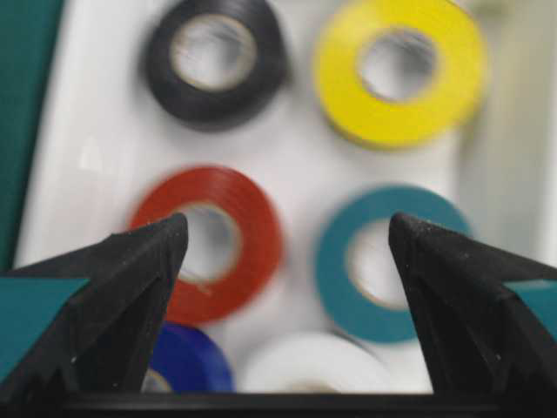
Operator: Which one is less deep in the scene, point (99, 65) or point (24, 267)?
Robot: point (24, 267)
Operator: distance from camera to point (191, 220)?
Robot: ~0.263 metres
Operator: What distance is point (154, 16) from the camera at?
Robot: ~0.280 metres
